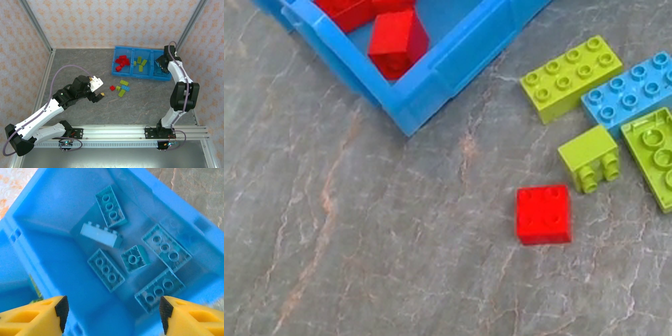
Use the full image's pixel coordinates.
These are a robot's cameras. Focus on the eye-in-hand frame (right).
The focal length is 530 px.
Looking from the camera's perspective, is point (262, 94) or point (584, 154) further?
point (262, 94)

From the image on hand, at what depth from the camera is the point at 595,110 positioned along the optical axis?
1.110 feet

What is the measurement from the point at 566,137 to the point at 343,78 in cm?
16.0

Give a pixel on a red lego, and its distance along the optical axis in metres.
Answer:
[544,213], 0.316 metres

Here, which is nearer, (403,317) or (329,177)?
(403,317)

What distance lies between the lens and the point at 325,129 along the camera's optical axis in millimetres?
436

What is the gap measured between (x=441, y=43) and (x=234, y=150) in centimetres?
21.2

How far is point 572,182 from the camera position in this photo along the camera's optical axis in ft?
1.12

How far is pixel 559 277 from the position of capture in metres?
0.31

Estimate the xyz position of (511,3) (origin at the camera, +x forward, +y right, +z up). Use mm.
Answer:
(364, 43, 110)

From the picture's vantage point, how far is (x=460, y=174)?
1.222 ft

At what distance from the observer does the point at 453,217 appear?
358 millimetres

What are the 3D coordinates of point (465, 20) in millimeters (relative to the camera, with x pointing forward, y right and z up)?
(360, 13, 96)

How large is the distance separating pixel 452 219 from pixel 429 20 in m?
0.18

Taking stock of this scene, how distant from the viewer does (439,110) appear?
405 millimetres

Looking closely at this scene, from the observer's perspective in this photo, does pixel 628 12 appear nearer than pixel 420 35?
Yes

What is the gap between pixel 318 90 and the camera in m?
0.46

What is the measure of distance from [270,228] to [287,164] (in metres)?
0.05
